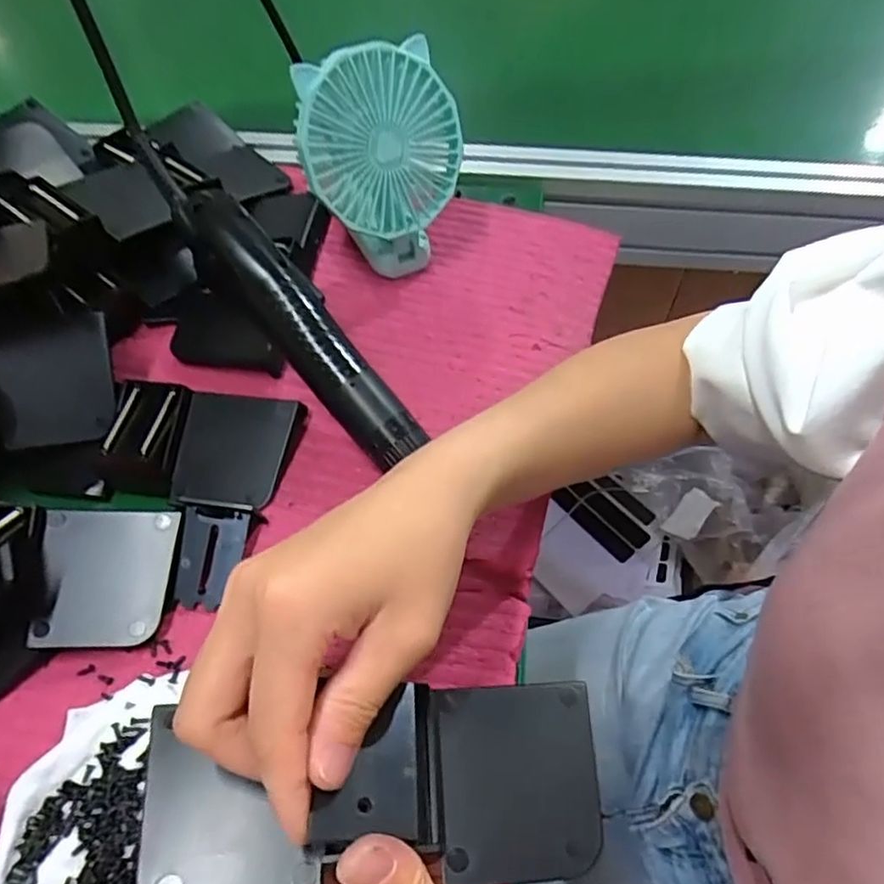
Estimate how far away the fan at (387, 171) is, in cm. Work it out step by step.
Edges: (382, 41), (382, 276)
True size ≈ 15.1 cm
Size in pixels = 276 − 41 = 235 px
Focal length ≈ 640 px
Depth = focal length × true size / size in pixels = 640 × 15.1 / 235 = 41.1 cm
